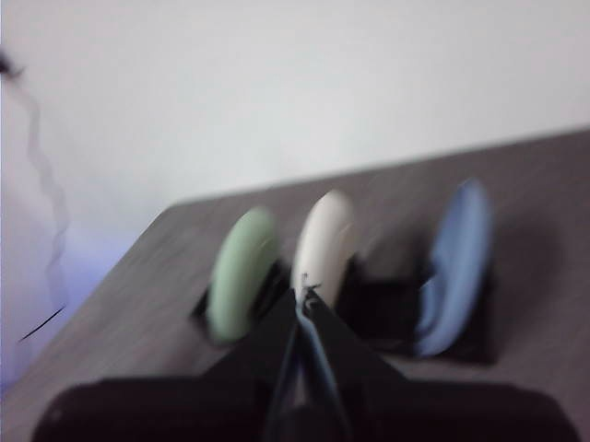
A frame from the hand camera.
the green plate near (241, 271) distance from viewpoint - 54 centimetres
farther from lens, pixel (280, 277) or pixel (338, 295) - pixel (280, 277)
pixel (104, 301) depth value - 92 centimetres
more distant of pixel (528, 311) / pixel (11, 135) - pixel (11, 135)
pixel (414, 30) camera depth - 67 centimetres
